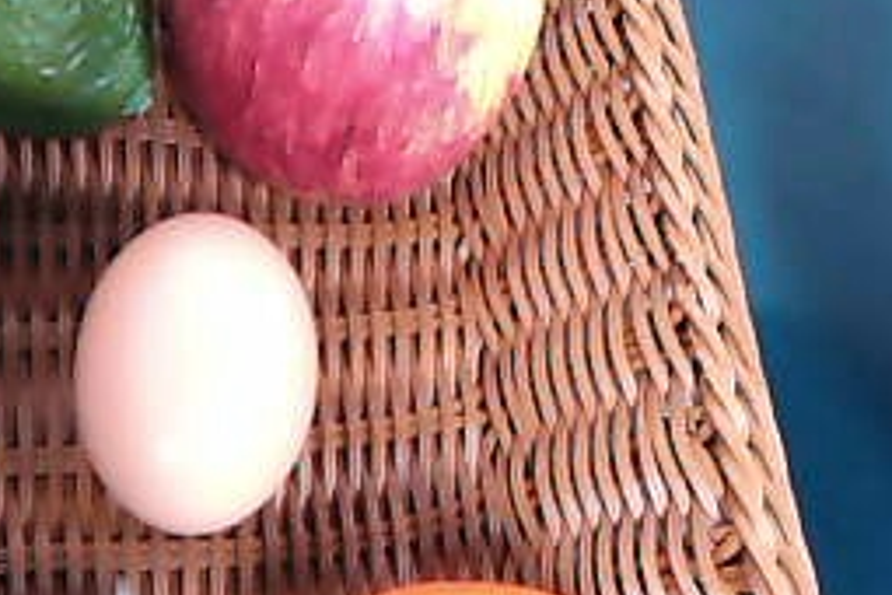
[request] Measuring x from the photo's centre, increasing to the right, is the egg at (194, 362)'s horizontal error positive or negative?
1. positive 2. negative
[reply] 2. negative
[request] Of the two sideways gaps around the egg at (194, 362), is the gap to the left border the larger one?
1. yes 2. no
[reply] 2. no
